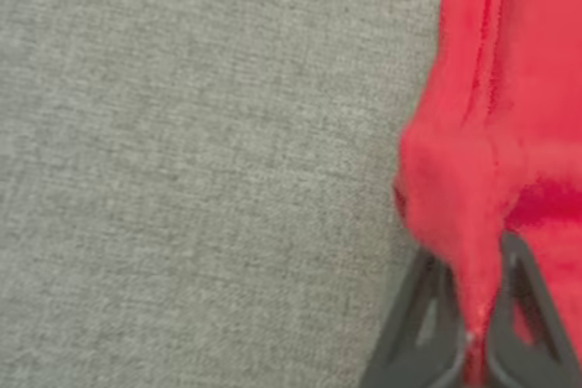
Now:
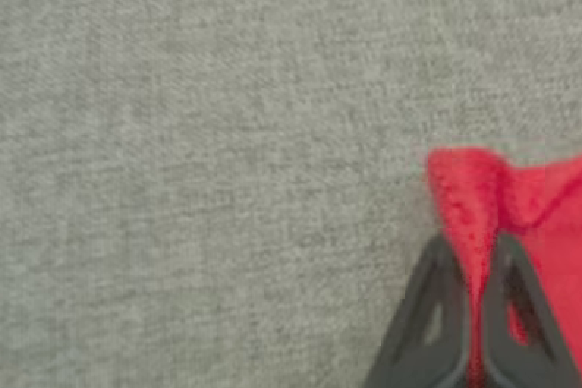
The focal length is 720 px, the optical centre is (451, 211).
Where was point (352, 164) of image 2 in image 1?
out of view
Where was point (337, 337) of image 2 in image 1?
out of view
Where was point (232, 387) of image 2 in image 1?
out of view
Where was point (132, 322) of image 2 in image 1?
out of view
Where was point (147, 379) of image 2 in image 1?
out of view
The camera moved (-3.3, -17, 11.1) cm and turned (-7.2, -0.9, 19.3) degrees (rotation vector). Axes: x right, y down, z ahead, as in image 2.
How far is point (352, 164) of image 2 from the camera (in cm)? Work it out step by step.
Same point in image 1: out of view, so can't triangulate
Depth by eye ≈ 11.0 cm
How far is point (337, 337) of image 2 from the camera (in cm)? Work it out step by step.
Same point in image 1: out of view, so can't triangulate
Depth by eye ≈ 10.0 cm
